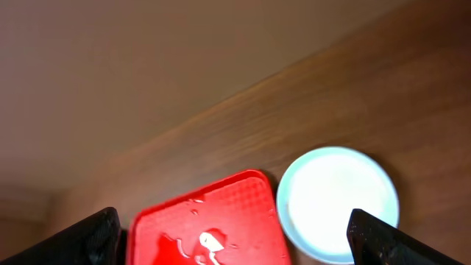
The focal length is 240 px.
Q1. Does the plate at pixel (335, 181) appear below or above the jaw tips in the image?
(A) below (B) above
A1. (B)

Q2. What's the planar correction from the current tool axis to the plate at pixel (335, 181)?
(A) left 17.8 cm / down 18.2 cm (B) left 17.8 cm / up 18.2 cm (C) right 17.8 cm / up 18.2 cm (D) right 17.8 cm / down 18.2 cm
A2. (D)

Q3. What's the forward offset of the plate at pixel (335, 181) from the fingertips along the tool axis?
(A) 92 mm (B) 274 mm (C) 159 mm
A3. (B)

